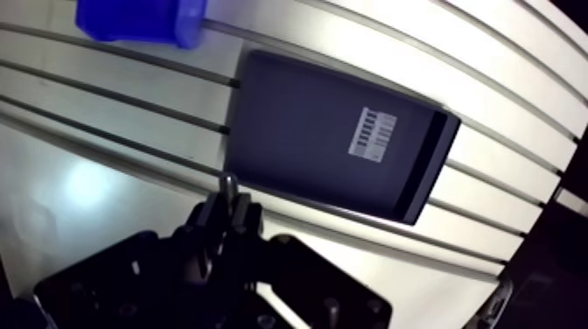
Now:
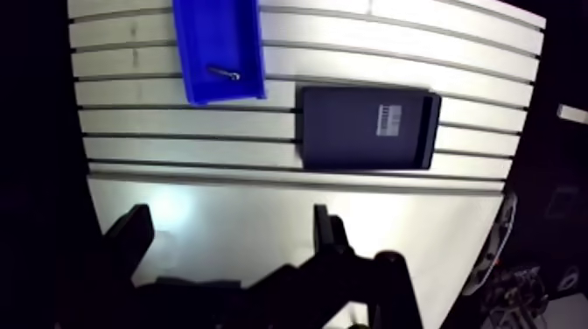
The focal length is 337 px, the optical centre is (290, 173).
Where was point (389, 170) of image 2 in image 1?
[354, 211]
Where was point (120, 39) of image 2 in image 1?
out of view
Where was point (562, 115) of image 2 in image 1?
[559, 198]
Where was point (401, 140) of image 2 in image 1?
[383, 171]
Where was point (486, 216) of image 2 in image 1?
[469, 305]
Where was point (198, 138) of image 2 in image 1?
[99, 93]
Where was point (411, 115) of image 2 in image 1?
[408, 137]
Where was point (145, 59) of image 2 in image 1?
out of view
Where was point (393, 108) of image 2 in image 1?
[383, 118]
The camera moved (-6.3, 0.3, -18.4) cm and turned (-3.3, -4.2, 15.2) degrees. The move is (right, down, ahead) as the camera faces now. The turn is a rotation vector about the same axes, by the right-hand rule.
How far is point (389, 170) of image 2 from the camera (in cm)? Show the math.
Match in image 1: (354, 211)
Lens distortion: small
With the camera's turn undone = (354, 211) rotated by (3.3, 4.2, -15.2) degrees = (385, 171)
Shift in x = 385 - 389 = -4 px, too small to triangulate
Depth by eye ~ 52.4 cm
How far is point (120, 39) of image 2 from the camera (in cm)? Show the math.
Match in image 1: out of view, so can't triangulate
Depth by eye ~ 43.4 cm
